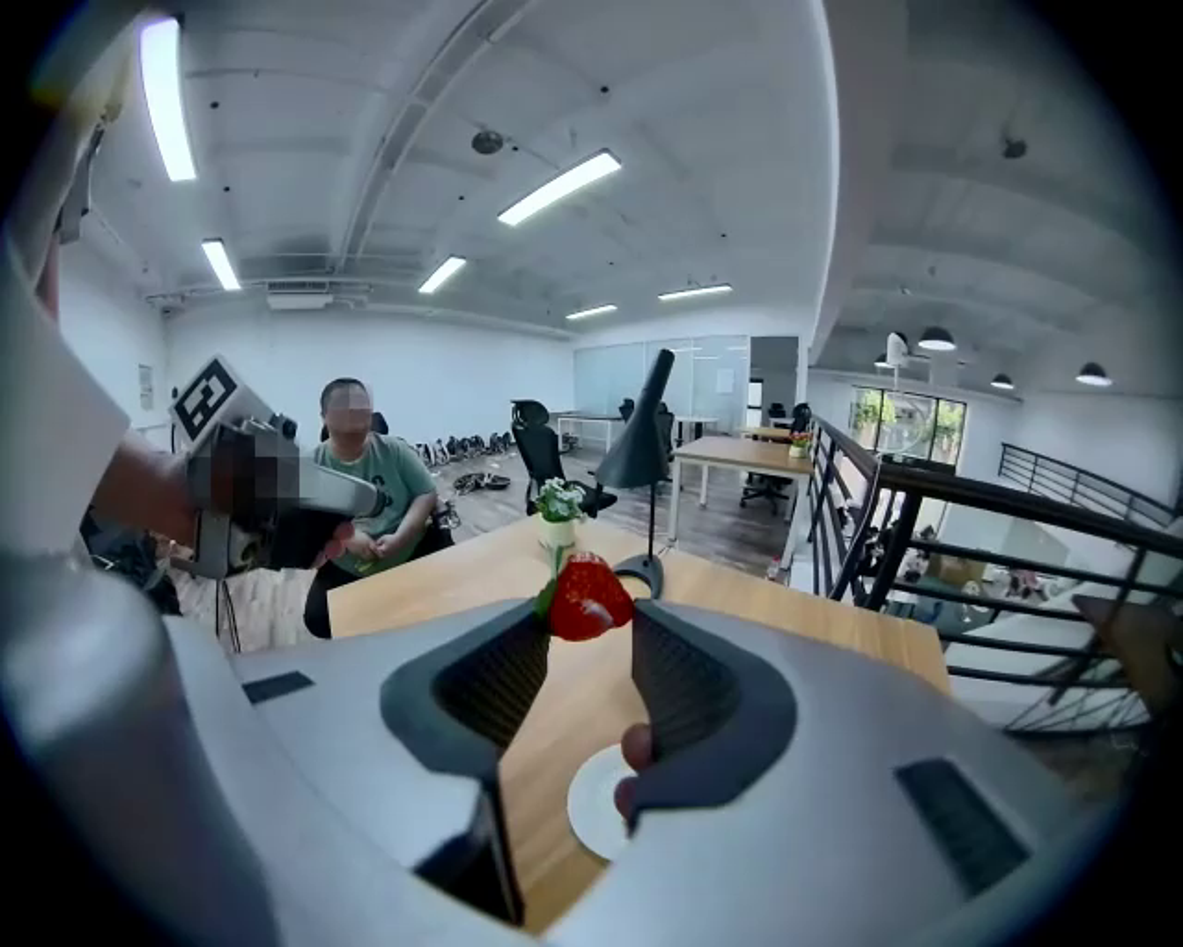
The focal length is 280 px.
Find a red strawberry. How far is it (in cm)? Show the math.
Location: (588, 603)
Edge pixels: (568, 560), (600, 634)
Size in the image = √((600 - 568)² + (634 - 560)²) = 81 px
True size ≈ 3.0 cm
Distance from the camera = focal length · true size / size in the image = 280 · 3.0 / 81 = 10.4 cm
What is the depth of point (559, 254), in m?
3.933
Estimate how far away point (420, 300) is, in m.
3.820
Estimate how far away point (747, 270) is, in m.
3.668
